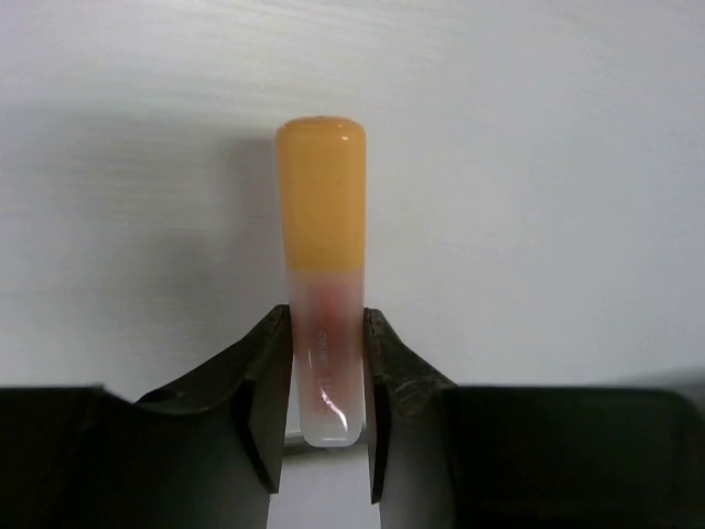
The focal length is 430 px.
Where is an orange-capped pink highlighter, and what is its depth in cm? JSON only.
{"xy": [320, 149], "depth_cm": 11.0}
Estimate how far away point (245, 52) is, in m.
0.148
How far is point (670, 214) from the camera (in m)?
0.239
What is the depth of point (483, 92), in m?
0.178
